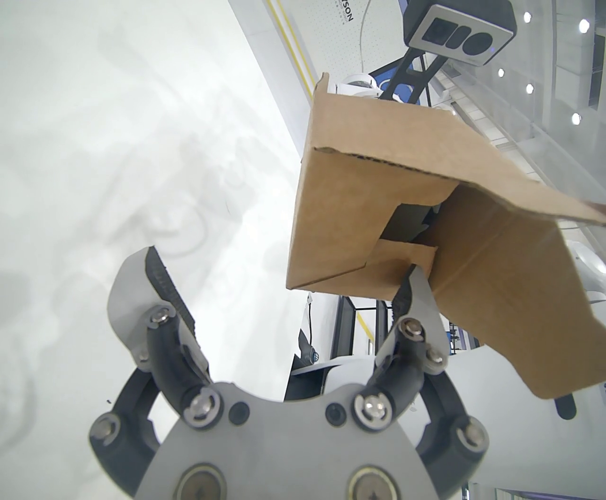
viewer distance to point (145, 373) (mm) = 80
point (60, 220) observed depth (mm) = 172
point (235, 227) vs point (154, 131) farther = point (235, 227)
distance camera to point (246, 290) (mm) = 359
point (154, 131) to point (235, 227) straight line (mm) = 160
point (171, 162) depth (mm) = 271
measured depth of point (423, 145) (mm) = 82
